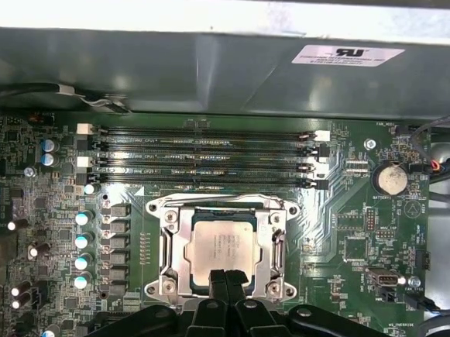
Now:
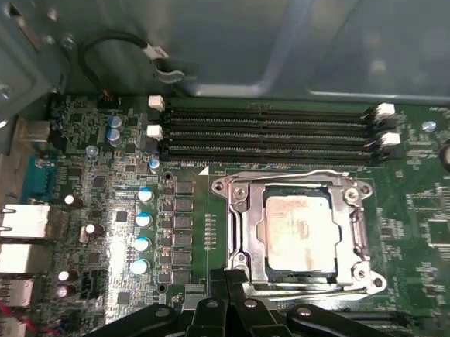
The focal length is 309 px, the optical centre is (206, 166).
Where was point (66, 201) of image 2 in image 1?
[9, 227]
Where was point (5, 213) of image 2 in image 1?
out of view
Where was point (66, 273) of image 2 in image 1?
[17, 290]
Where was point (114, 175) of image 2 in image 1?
[54, 195]
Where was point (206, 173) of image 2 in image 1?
[141, 193]
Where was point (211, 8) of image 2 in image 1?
[110, 71]
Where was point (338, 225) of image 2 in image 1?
[259, 247]
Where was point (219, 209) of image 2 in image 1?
[153, 228]
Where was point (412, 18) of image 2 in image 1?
[332, 85]
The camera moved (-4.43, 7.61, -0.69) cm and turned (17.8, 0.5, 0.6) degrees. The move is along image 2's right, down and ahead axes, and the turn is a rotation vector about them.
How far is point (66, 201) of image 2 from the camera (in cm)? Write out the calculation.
Same point in image 1: (9, 227)
Lens distortion: small
With the camera's turn undone = (9, 227) rotated by (-17.8, -0.5, -0.6) degrees = (-18, 340)
Parallax in y = 340 - 201 = 139 px
Pixels from centre = 340 - 166 = 174 px
Depth = (focal length · move down - pixels from centre · move ahead) / parallax = (309 · 7.61 - 174 · (-0.69)) / 139 = (2351.49 - (-120.06)) / 139 = 2471.55 / 139 = 17.8 cm
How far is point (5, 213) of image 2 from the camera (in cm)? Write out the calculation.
Same point in image 1: out of view, so can't triangulate
Estimated depth ≈ 15.5 cm
